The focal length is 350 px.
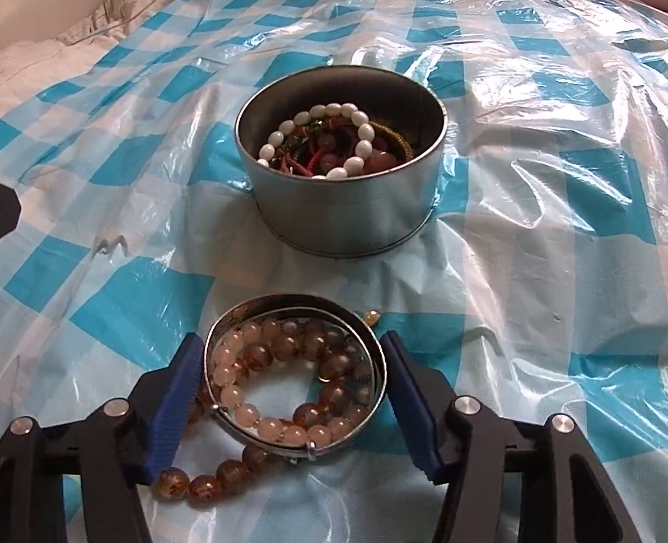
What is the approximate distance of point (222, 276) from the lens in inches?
6.03

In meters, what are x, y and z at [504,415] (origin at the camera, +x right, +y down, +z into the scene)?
(0.059, 0.049, 0.099)

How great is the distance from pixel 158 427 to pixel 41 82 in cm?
46.3

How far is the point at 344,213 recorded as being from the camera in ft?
0.442

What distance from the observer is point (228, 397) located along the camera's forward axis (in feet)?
0.359

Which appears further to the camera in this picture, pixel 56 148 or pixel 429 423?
pixel 56 148

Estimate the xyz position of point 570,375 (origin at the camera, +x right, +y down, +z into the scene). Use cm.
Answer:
(9.8, 4.3, 11.1)

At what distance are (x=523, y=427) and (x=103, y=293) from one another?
0.576ft

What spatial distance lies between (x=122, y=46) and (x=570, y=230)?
0.558m

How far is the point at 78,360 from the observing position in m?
0.112

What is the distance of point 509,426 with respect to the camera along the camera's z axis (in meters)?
0.075

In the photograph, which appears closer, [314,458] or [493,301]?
[314,458]

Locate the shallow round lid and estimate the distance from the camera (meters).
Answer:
(295, 384), 0.124 meters

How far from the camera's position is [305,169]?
0.163 metres

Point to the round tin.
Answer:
(340,171)

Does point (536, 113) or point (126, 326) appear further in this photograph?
point (536, 113)

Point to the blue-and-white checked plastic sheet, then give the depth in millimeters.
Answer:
(542,227), 141 millimeters

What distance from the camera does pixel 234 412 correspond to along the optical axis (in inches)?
4.16

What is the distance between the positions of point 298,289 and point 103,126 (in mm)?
258

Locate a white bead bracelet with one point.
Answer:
[329, 143]

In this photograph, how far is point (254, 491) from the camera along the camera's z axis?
97mm
